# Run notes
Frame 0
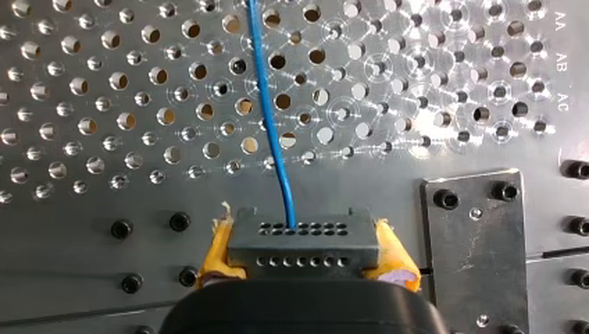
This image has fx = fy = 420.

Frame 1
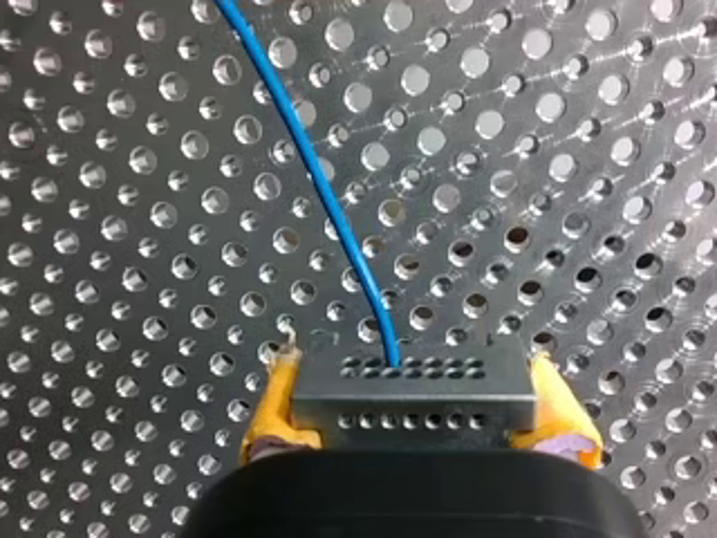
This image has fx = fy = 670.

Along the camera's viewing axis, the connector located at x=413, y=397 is 11.0 cm out.
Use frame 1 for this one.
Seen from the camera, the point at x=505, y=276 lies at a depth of 23.6 cm.
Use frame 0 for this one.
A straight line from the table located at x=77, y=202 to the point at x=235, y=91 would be 10.2 cm long.
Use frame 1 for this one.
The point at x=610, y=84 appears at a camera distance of 21.4 cm.
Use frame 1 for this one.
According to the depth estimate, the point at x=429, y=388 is 11.2 cm from the camera.
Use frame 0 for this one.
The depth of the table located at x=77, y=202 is 22.0 cm.
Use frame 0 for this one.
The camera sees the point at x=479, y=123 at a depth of 21.7 cm.
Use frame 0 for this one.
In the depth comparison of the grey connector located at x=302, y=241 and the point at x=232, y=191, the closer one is the grey connector located at x=302, y=241.
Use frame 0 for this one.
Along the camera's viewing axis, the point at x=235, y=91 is 21.3 cm out.
